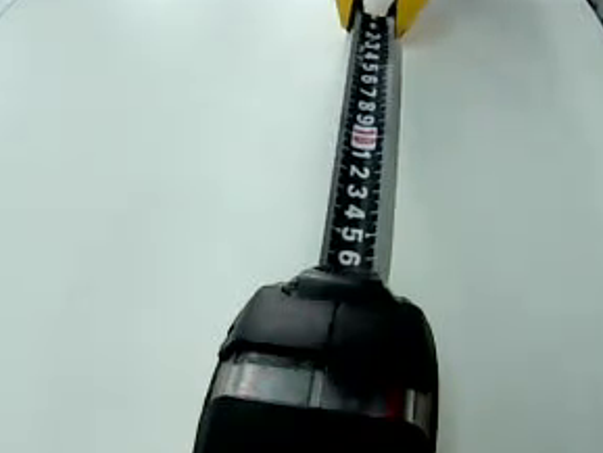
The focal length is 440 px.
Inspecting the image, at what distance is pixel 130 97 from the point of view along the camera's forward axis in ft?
0.802

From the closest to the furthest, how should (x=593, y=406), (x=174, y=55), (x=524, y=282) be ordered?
(x=593, y=406) < (x=524, y=282) < (x=174, y=55)

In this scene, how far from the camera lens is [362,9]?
0.252m

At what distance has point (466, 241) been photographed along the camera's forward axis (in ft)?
0.577

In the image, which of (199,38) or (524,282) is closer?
(524,282)

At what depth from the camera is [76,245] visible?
0.625 ft

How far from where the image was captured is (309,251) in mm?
178

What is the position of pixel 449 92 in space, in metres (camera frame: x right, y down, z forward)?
(0.079, -0.076, 0.226)

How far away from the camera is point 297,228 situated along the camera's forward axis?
0.185 metres

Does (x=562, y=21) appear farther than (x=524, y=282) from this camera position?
Yes

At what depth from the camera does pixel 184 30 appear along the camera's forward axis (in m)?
0.280

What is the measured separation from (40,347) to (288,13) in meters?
0.250

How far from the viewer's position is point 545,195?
0.187 m

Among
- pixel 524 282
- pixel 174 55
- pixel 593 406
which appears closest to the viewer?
pixel 593 406

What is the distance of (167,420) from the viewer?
146 mm

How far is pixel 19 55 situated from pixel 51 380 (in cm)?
29.8

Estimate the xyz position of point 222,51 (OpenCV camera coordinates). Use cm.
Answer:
(-4.9, -11.2, 26.0)

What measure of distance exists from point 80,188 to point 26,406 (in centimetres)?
11.1

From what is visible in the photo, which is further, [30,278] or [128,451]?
[30,278]

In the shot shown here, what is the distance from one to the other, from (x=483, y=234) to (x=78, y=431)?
7.28 inches

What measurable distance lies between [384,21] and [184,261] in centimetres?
18.7

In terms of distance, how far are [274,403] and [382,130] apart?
15.7 centimetres

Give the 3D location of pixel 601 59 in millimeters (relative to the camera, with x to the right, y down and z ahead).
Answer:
(210, -133, 249)
